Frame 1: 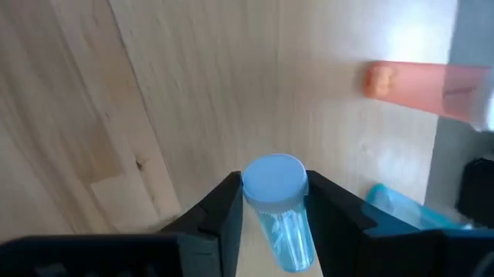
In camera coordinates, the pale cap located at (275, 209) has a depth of 93 millimeters.
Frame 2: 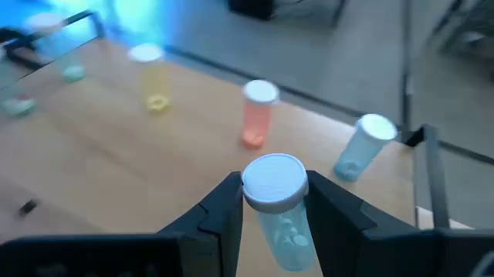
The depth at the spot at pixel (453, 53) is 2662 millimeters.
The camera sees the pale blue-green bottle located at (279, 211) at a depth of 97 millimeters.
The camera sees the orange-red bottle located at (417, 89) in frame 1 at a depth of 120 millimeters.
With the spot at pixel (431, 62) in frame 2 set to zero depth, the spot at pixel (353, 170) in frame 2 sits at -2258 millimeters.
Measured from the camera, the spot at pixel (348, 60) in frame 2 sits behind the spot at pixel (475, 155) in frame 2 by 623 millimeters.
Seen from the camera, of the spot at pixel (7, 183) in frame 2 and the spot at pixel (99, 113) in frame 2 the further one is the spot at pixel (99, 113) in frame 2.
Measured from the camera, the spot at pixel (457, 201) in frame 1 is 2705 millimeters away.
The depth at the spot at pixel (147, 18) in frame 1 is 89 millimeters.
